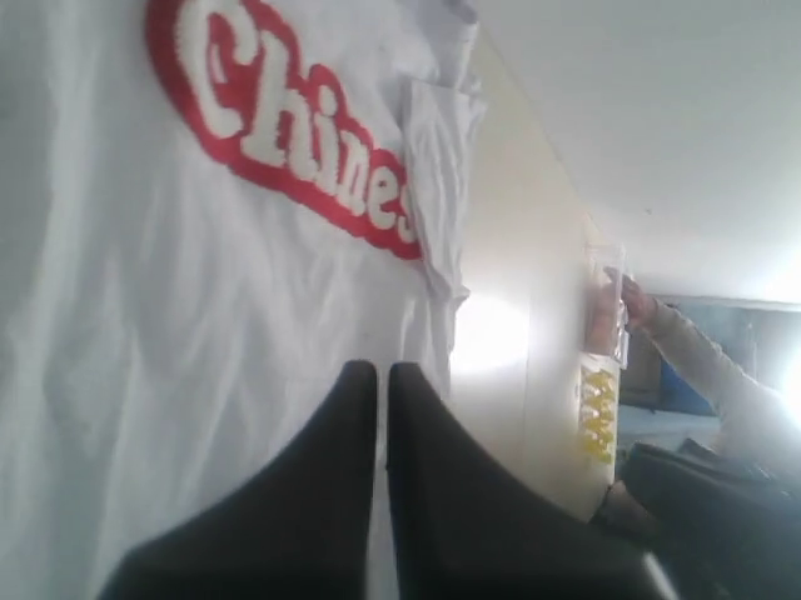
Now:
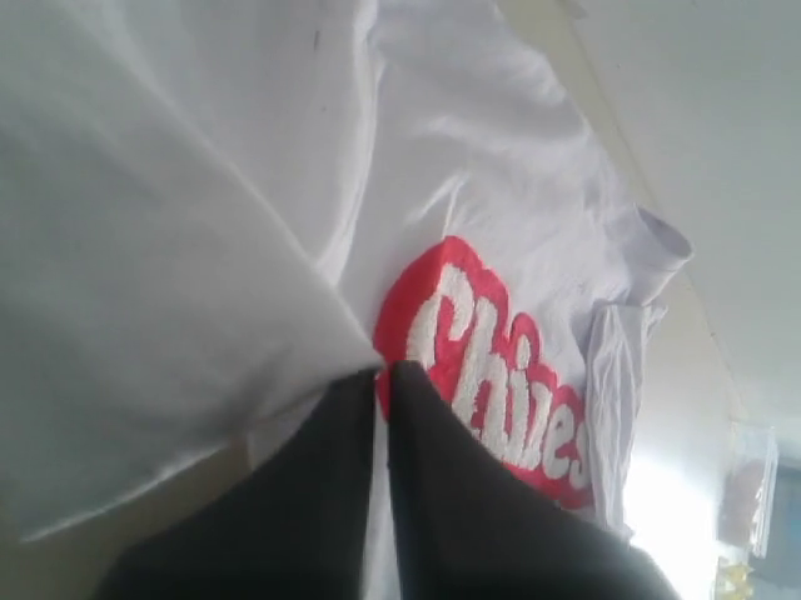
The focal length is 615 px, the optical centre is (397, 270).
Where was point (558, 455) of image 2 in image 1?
[384, 209]
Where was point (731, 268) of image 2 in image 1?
[552, 77]
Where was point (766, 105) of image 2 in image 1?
out of view
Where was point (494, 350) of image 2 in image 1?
[290, 86]
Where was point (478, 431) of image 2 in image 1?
[284, 154]
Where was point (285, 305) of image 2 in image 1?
out of view
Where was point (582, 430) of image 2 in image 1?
[405, 192]
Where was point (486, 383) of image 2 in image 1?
[286, 113]
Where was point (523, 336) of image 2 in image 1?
[325, 86]
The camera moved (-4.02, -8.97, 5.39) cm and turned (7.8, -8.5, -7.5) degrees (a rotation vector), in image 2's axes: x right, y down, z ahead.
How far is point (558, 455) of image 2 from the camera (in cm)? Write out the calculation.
In image 1: (384, 209)
Lens distortion: small
Without the rotation = (384, 209) rotated by (-7.8, 8.5, 7.5) degrees = (478, 298)
Shift in y = 298 - 455 = -157 px
Pixels from centre = 298 - 270 = 28 px
Depth = (focal length × move down - pixels from centre × move ahead) / shift = (615 × (-8.97) - 28 × 5.39) / (-157) = (-5516.55 - 150.92) / (-157) = -5667.47 / (-157) = 36.1 cm
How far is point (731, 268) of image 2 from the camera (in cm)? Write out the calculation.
In image 1: (552, 77)
Lens distortion: small
Without the rotation = (552, 77) rotated by (-7.8, 8.5, 7.5) degrees = (666, 186)
Shift in y = 186 - 268 = -82 px
Pixels from centre = 186 - 270 = -84 px
Depth = (focal length × move down - pixels from centre × move ahead) / shift = (615 × (-8.97) - (-84) × 5.39) / (-82) = (-5516.55 - (-452.76)) / (-82) = -5063.79 / (-82) = 61.8 cm
